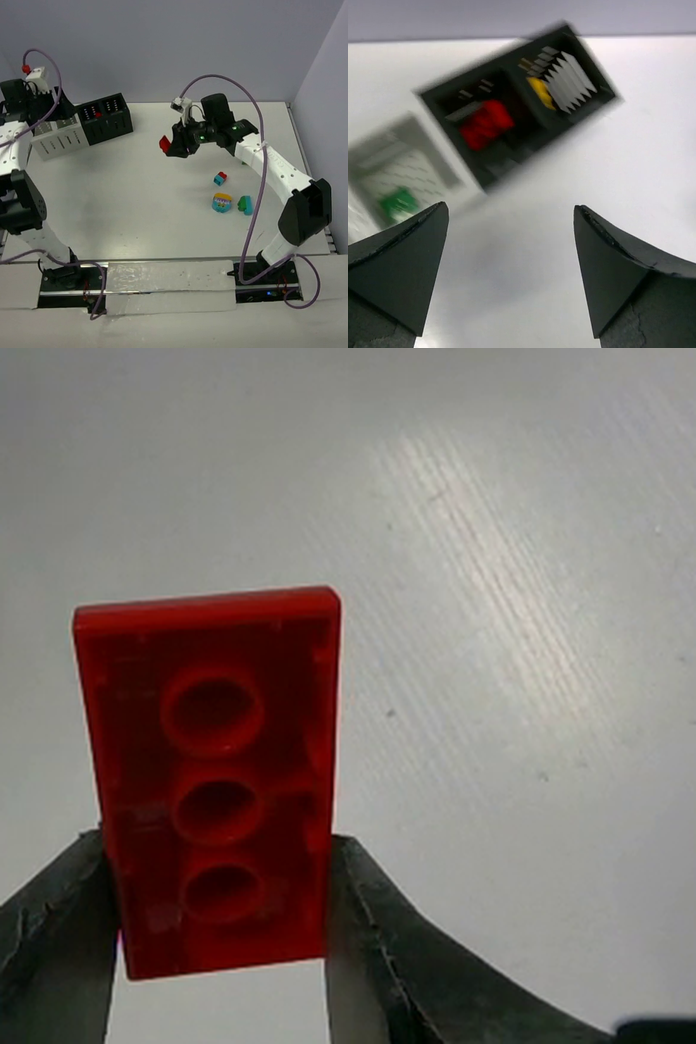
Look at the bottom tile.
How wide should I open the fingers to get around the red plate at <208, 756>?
1.2 inches.
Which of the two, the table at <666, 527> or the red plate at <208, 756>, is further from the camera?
The table.
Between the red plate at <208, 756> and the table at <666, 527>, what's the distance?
11.6 inches.
